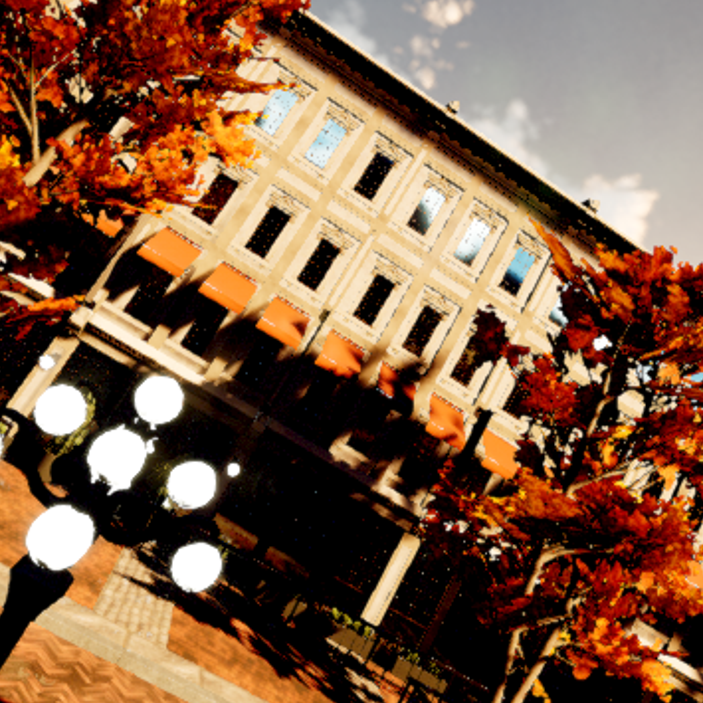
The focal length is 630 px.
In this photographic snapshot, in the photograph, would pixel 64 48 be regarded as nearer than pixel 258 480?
Yes

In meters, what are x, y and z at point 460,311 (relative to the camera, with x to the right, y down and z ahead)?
(3.07, -1.20, 17.62)

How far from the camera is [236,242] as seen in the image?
1655 cm

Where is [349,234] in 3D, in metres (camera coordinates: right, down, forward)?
(-0.03, -3.28, 17.11)

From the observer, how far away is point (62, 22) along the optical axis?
9.09m

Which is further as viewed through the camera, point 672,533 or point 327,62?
point 327,62

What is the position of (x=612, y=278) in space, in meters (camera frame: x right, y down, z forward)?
(5.41, -1.57, 12.85)

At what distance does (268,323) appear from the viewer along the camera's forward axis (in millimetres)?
15569

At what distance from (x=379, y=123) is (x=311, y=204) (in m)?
3.11

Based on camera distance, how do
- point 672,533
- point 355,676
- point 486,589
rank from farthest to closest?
point 355,676, point 486,589, point 672,533

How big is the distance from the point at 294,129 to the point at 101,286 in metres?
6.44

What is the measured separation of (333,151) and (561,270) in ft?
24.9

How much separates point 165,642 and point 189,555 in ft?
26.9

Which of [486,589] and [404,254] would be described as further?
[404,254]

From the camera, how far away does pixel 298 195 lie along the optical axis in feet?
54.9

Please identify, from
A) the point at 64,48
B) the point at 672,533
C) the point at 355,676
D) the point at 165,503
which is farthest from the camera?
the point at 165,503

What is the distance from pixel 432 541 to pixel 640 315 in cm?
618

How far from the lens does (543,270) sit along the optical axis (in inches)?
721

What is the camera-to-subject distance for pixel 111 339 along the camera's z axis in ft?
51.0

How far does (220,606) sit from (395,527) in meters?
5.19

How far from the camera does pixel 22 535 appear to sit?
447 inches

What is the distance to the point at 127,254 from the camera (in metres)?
15.8

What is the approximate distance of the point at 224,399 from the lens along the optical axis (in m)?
16.0
